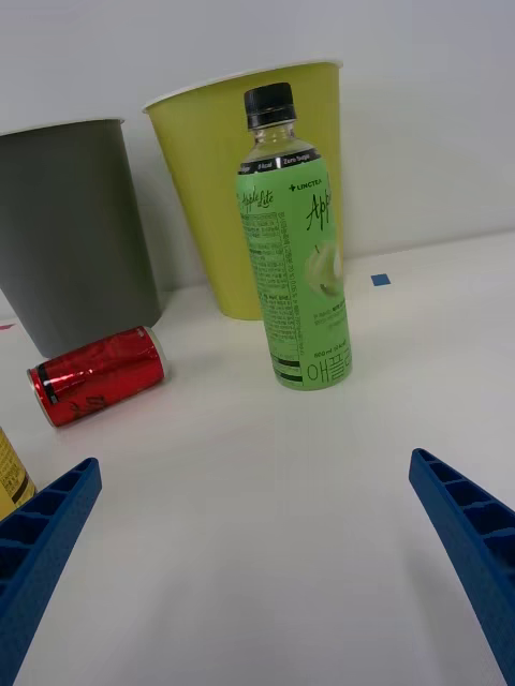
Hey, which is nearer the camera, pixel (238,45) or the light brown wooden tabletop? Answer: can't see any light brown wooden tabletop
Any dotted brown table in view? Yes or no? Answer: no
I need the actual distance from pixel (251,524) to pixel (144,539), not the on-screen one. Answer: 60 mm
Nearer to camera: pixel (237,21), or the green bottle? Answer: the green bottle
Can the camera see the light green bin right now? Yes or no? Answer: yes
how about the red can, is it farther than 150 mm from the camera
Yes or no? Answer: yes
